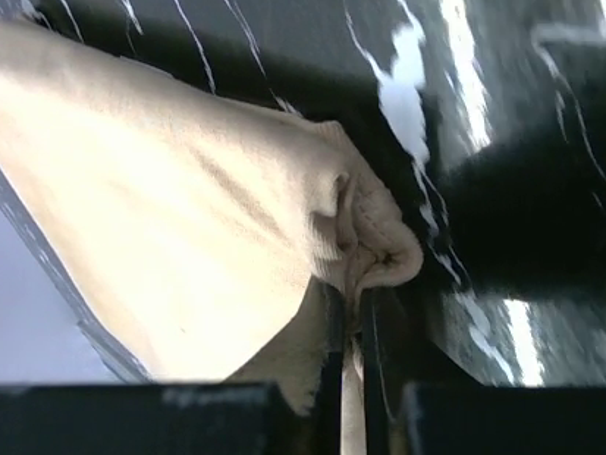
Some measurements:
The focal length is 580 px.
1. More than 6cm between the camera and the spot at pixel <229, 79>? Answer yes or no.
Yes.
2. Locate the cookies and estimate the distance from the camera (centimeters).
Not found.
